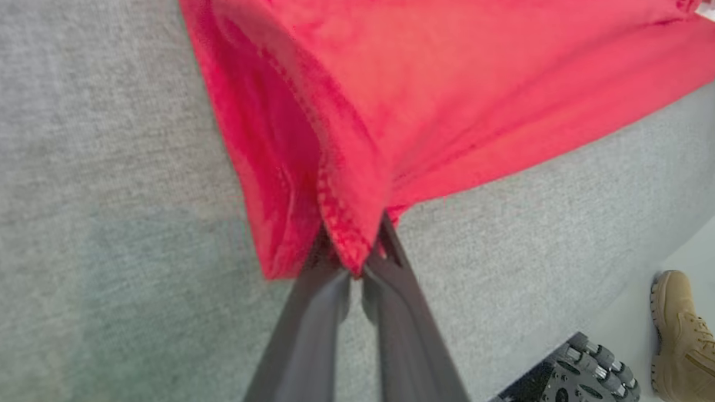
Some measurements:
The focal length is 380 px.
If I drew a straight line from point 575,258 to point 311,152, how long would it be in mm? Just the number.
142
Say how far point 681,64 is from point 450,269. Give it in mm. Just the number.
213
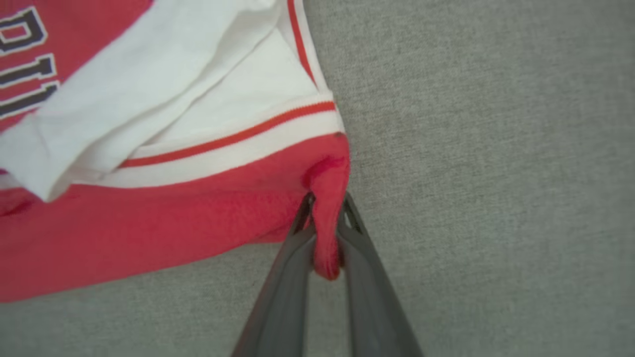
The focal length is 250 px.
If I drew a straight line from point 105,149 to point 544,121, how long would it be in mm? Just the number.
183
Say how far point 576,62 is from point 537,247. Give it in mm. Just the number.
86
